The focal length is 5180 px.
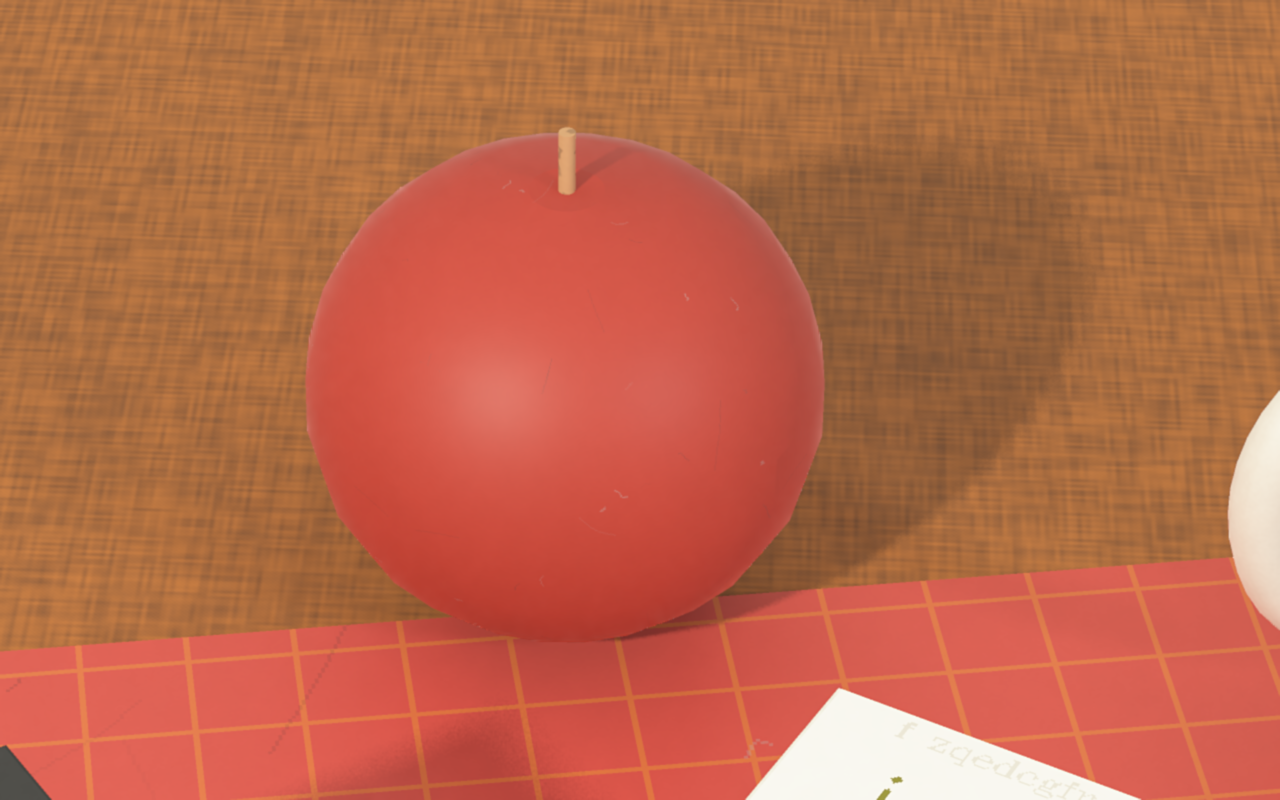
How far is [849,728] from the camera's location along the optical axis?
1.967ft

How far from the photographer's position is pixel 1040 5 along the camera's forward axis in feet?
3.092

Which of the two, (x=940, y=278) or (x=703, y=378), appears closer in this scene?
(x=703, y=378)

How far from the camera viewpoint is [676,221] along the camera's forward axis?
76.0 cm

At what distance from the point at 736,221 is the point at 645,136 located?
0.460 feet

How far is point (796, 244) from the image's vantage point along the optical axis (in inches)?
34.67

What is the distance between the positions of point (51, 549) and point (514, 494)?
0.320 ft

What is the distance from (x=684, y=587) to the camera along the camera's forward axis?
76.6 centimetres

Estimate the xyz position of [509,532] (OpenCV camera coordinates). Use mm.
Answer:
(-19, 19, 752)

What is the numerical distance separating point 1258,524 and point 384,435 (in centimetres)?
12.7

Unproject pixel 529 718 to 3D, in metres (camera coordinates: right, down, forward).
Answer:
(-0.017, 0.048, 0.778)

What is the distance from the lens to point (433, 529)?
75.7 cm

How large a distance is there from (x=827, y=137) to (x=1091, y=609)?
13.7cm

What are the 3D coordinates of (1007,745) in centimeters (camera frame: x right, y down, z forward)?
(5.5, 5.2, 77.4)

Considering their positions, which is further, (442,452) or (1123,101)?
(1123,101)

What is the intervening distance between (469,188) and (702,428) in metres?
0.051

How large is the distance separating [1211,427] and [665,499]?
0.127m

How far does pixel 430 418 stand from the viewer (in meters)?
0.750

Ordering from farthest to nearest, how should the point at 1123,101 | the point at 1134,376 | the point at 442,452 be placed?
the point at 1123,101
the point at 1134,376
the point at 442,452

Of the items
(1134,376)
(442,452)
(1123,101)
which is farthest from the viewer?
(1123,101)

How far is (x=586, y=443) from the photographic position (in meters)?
0.746

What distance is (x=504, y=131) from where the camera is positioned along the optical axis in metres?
0.907
